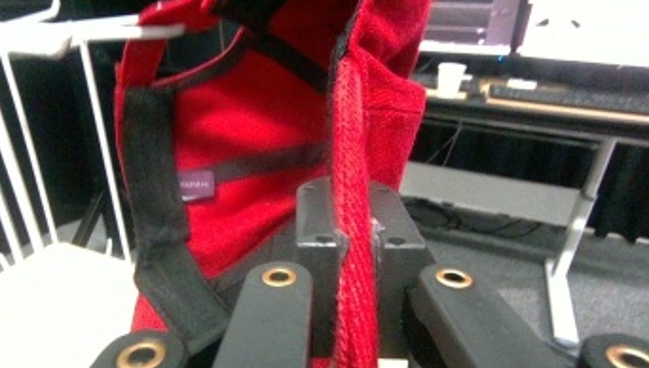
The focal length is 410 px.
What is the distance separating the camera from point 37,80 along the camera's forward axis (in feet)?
4.680

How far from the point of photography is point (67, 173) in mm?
1596

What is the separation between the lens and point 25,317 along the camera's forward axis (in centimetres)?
55.9

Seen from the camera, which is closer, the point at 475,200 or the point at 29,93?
the point at 29,93

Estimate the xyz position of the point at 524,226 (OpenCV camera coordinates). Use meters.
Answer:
(0.991, 0.213, 2.096)

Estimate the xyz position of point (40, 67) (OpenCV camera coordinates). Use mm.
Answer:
(-1016, -419, 1423)

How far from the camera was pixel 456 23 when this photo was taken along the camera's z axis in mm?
1533

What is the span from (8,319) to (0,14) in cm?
103.7

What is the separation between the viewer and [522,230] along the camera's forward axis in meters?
2.069

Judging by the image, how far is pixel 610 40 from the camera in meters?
1.446

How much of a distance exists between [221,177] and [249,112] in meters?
0.034

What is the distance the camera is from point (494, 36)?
59.83 inches

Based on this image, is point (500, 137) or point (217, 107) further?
point (500, 137)

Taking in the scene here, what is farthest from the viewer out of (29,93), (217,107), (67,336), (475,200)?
(475,200)

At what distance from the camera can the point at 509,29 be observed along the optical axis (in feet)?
4.917

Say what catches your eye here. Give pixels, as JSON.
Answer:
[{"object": "white prong", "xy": [114, 33]}, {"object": "red fabric", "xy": [355, 281]}]

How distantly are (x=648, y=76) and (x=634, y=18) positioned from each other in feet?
0.689

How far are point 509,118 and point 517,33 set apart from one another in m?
0.612
